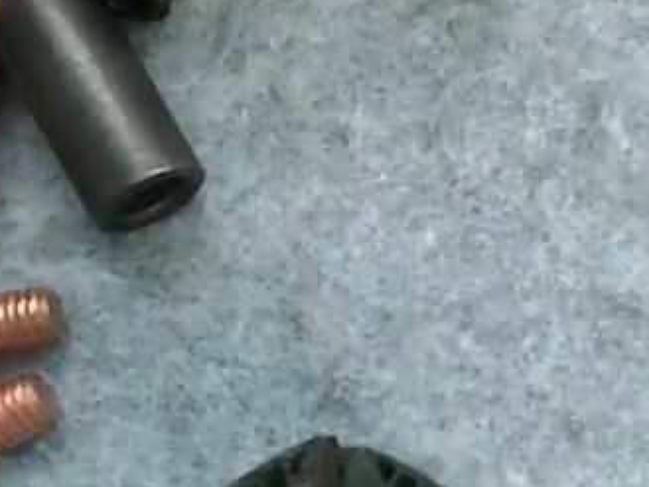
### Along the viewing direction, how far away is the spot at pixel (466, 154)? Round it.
14 cm.

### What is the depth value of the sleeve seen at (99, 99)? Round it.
14 cm.

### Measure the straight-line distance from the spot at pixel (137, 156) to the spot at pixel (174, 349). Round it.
3 cm.

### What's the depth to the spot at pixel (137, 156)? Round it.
14 cm.

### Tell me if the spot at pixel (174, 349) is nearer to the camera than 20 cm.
Yep.

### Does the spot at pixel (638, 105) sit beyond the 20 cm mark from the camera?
Nope.

